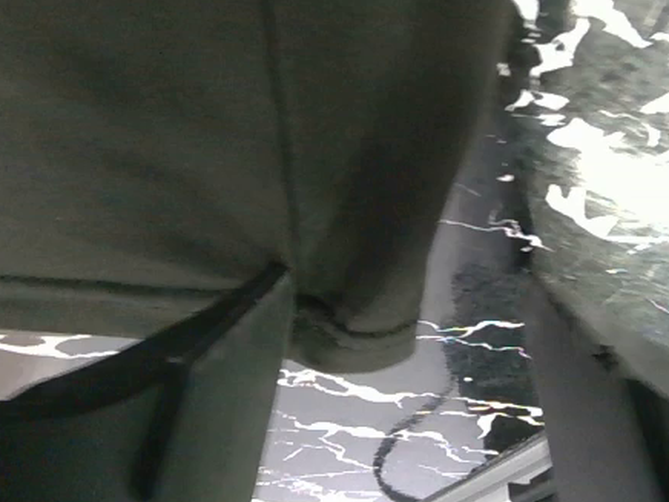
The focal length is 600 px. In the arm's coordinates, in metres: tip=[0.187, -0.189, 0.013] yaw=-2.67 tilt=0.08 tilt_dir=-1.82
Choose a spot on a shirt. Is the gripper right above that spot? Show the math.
Shirt: at (356, 326)
Where the gripper would land: (404, 285)
Offset right in the picture ≈ -0.012 m
Offset up in the picture ≈ -0.008 m
Picture right, in the arm's axes = (cos(yaw), sin(yaw)) = (cos(-2.67), sin(-2.67)) = (-0.891, -0.454)
Picture up, in the arm's axes = (-sin(yaw), cos(yaw)) = (0.454, -0.891)
Move = offset right × picture right + offset up × picture up = -0.012 × (-0.891, -0.454) + (-0.008) × (0.454, -0.891) = (0.007, 0.013) m
New position = tip + move = (0.187, -0.189) + (0.007, 0.013) = (0.194, -0.176) m
Length of the move = √(0.007² + 0.013²) = 0.015 m
Lined up (within 0.02 m)? 0.015 < 0.02, so yes
